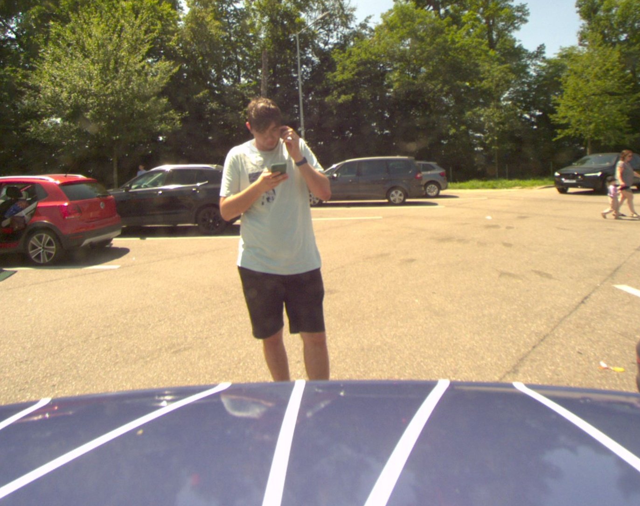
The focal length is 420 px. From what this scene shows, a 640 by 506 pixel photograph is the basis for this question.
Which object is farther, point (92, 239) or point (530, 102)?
point (530, 102)

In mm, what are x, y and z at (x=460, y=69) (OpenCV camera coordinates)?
(9649, -12389, 27566)

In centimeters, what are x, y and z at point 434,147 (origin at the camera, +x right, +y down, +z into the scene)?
(806, -733, 2917)

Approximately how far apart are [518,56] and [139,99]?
3065 centimetres

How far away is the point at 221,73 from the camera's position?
2322cm

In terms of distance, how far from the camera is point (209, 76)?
75.4 feet

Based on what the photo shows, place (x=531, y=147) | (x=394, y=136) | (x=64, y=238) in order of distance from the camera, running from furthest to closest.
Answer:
(x=531, y=147) > (x=394, y=136) > (x=64, y=238)

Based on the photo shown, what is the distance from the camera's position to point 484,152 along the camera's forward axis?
3535 centimetres

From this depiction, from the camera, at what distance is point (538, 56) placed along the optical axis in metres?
36.9

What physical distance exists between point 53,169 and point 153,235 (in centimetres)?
1348

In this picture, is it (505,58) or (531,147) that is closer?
(505,58)

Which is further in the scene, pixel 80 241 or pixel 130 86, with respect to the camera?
pixel 130 86

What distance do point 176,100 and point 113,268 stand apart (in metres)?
18.0

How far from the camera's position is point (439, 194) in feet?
56.9

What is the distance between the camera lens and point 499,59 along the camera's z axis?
31.8 metres

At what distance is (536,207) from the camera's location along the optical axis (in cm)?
1433

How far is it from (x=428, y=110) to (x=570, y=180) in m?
15.2

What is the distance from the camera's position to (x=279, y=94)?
2598 cm

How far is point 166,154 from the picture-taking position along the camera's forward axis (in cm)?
2140

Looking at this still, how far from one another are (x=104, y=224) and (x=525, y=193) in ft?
59.2

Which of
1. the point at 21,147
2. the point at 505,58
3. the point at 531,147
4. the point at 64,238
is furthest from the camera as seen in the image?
the point at 531,147

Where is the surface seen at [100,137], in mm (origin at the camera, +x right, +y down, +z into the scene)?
(-8453, -4385, 15442)

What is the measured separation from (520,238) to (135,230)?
27.1 ft
